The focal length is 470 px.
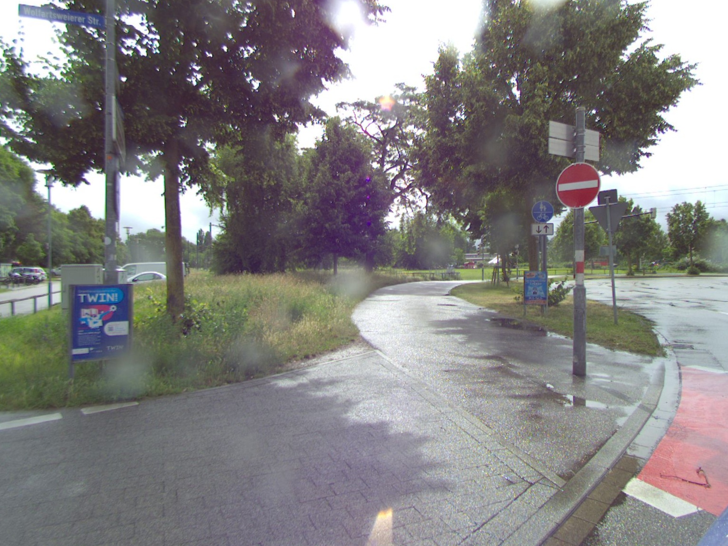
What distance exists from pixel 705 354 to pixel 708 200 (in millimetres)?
63546

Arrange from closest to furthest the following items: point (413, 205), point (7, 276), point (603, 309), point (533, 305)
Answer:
point (603, 309)
point (533, 305)
point (413, 205)
point (7, 276)

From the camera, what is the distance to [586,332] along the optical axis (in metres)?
9.62

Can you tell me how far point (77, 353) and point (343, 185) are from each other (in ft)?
66.7

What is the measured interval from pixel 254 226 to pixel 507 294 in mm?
16720

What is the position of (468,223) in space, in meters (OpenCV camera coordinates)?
(7.49, -3.44, 33.88)

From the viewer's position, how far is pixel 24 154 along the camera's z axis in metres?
8.51

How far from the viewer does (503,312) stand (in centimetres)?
1374

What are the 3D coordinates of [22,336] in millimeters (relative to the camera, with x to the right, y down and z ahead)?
(-6195, 1107, 8619)

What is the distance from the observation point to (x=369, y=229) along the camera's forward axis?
27.8 meters

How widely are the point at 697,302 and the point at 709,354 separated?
34.0ft

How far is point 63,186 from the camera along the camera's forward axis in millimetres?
8767

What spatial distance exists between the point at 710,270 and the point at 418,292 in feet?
214

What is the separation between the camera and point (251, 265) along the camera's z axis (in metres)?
33.8

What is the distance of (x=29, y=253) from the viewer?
52398 millimetres

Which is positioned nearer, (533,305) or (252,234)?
(533,305)

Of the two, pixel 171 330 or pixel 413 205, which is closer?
pixel 171 330

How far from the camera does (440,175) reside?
15837mm

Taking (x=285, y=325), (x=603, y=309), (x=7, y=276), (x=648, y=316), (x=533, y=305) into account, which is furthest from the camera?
(x=7, y=276)

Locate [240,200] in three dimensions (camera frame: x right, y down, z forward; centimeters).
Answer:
(-877, -494, 3355)

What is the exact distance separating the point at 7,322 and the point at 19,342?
2921 millimetres

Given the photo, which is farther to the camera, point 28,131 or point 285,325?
point 285,325

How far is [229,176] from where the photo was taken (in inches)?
445
